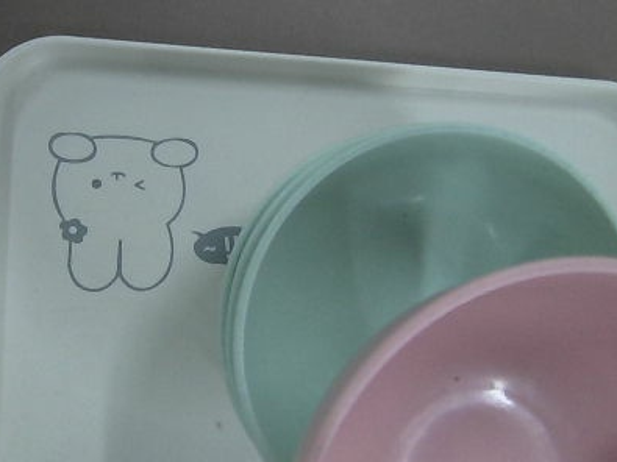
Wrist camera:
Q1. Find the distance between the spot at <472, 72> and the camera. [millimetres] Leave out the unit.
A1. 323

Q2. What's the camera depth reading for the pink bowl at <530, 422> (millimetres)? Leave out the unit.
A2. 228

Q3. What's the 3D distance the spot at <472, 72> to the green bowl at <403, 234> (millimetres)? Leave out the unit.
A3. 85

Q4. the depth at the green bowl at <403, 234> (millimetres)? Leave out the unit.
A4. 291

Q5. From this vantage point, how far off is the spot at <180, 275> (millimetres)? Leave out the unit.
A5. 294

